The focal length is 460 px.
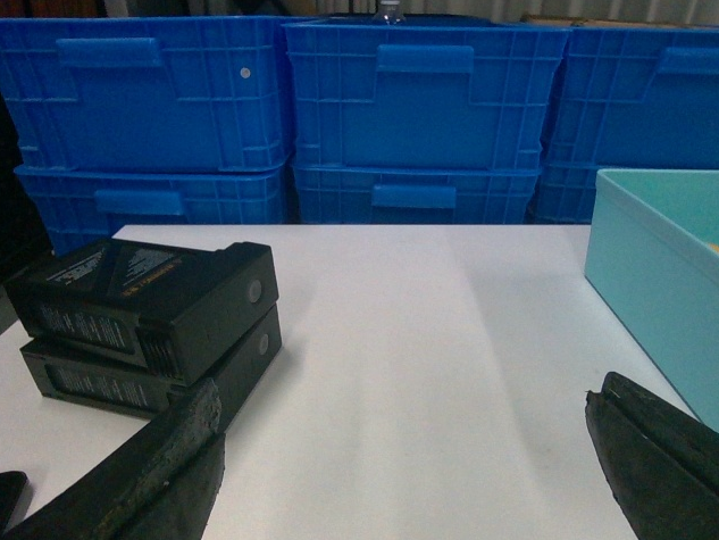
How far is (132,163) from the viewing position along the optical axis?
547 mm

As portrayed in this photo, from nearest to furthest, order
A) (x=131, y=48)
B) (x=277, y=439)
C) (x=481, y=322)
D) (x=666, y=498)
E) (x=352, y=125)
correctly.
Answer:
(x=666, y=498) < (x=277, y=439) < (x=481, y=322) < (x=131, y=48) < (x=352, y=125)

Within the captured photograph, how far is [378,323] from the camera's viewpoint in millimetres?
379

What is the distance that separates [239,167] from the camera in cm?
53.7

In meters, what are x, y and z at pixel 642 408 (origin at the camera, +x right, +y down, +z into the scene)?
(0.053, 0.026, 0.084)

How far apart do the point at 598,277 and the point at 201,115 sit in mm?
441

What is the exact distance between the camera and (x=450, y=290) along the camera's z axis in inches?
16.72

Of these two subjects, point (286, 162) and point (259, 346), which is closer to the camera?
point (259, 346)

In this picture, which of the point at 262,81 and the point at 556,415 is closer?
the point at 556,415

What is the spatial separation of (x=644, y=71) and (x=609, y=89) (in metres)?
0.04

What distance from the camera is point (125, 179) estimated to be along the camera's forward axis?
0.54 m

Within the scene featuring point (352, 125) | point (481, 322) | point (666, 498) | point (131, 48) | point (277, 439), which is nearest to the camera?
point (666, 498)

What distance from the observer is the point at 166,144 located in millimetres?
532

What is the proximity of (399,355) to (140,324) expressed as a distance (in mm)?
181

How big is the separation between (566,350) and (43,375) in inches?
14.29

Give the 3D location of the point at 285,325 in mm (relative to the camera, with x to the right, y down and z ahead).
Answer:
(-60, 46, 379)

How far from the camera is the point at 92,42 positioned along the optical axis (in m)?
0.47

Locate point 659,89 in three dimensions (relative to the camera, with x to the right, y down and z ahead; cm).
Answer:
(35.4, -21.4, 53.4)

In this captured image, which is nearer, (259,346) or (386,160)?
(259,346)

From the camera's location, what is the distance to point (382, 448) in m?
0.27

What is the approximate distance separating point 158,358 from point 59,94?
41.8 centimetres

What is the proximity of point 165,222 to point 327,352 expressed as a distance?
335mm

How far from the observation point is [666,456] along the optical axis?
0.255 feet
